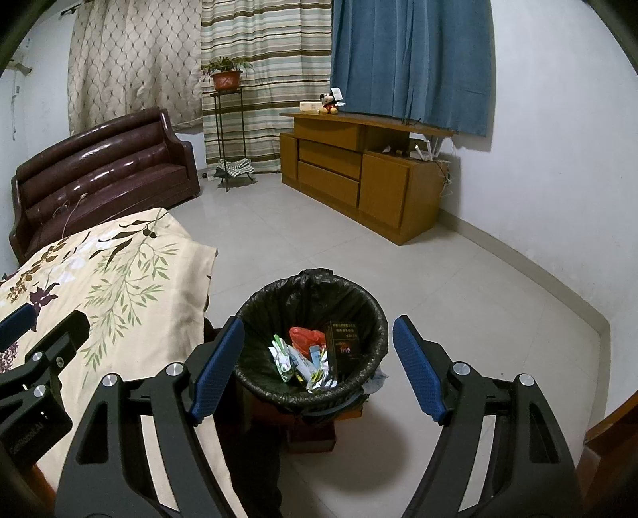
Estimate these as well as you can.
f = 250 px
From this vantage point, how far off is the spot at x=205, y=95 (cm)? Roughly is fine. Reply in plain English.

Seen from the camera, the spot at x=205, y=95 lies at a depth of 197 centimetres.

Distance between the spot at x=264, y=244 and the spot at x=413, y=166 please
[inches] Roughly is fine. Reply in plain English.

The Euclidean distance from the spot at x=264, y=244 to the spot at x=413, y=166 measures 37 inches.

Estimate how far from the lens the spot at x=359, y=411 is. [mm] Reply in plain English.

The spot at x=359, y=411 appears at a camera distance of 457 millimetres.

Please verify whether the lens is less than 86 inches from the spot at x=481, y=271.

yes

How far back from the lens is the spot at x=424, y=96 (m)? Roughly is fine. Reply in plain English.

The distance between the lens and the spot at x=424, y=96 is 1.26 metres.

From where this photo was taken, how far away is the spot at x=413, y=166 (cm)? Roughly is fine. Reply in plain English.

The distance between the lens and the spot at x=413, y=166 is 112 centimetres.

